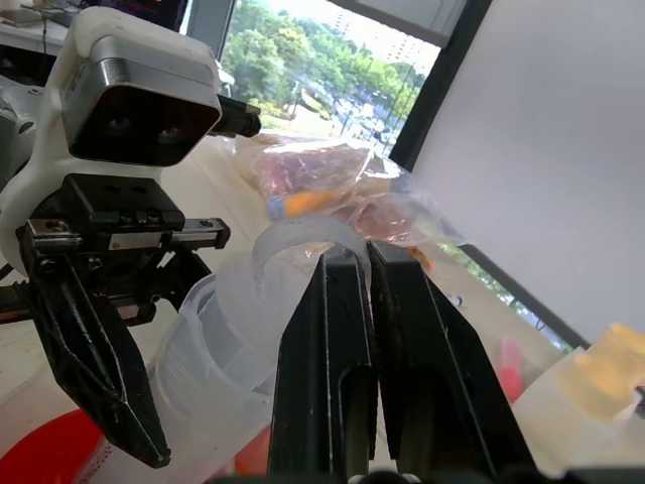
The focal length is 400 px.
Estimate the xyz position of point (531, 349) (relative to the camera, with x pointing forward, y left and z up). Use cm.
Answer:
(50.8, -27.6, -13.9)

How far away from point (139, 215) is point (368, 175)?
50.1 cm

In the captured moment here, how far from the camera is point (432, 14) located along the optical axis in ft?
2.759

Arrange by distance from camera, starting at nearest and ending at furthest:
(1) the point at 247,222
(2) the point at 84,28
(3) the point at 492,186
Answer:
(2) the point at 84,28, (1) the point at 247,222, (3) the point at 492,186

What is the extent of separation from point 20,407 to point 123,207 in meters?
0.170

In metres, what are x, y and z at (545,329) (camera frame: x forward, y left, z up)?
(0.670, -0.388, -0.149)

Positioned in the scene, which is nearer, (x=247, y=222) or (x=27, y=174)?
(x=27, y=174)

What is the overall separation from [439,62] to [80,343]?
87.5cm

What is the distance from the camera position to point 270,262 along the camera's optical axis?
11.1 centimetres

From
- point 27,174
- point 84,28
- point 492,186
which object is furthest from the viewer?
point 492,186

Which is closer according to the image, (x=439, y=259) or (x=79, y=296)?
(x=79, y=296)

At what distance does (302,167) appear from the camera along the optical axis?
2.014 ft

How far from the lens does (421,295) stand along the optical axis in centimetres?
7.0

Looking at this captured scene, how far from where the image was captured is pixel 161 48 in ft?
0.412

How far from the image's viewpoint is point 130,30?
0.120 m

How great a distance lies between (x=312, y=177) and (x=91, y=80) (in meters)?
0.488

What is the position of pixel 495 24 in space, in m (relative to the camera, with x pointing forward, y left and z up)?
(0.756, -0.342, 0.415)

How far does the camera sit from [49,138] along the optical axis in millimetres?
138

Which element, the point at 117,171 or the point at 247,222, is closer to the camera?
the point at 117,171

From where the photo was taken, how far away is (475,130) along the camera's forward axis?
2.565 feet

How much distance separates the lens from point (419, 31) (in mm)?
860

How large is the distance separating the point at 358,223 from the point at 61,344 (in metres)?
0.458

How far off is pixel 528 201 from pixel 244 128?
661 millimetres
